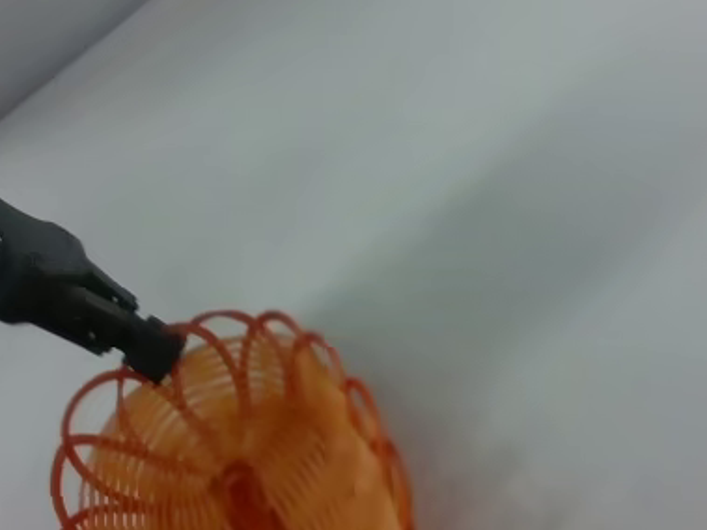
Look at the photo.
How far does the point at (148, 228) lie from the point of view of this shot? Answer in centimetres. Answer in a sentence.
In this image, the depth of the point at (148, 228) is roughly 70.7 cm.

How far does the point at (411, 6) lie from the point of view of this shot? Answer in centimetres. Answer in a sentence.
In this image, the depth of the point at (411, 6) is roughly 76.9 cm.

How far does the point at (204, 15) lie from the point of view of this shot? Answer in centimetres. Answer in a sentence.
In this image, the depth of the point at (204, 15) is roughly 90.4 cm.

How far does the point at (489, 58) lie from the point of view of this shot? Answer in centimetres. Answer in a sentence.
In this image, the depth of the point at (489, 58) is roughly 68.1 cm.

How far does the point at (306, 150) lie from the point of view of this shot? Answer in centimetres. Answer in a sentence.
In this image, the depth of the point at (306, 150) is roughly 69.7 cm.

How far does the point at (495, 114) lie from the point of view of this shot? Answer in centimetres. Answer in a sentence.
In this image, the depth of the point at (495, 114) is roughly 63.7 cm.

